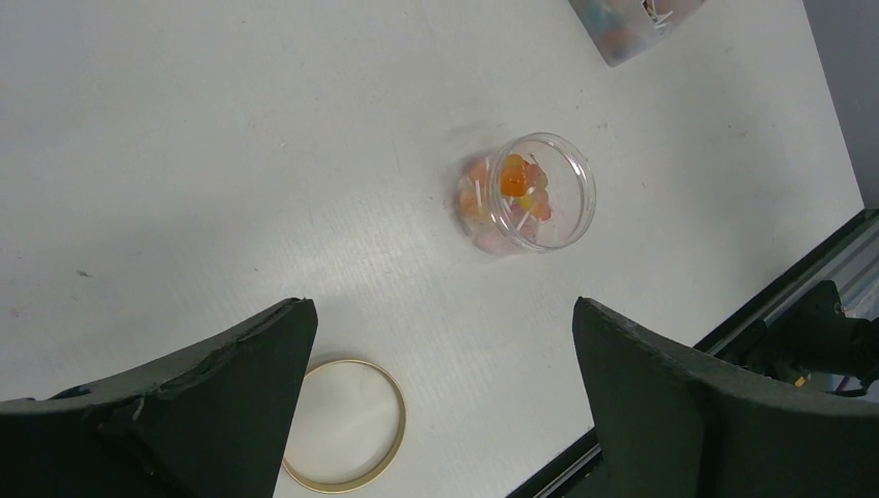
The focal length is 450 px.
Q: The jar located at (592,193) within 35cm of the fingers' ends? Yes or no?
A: Yes.
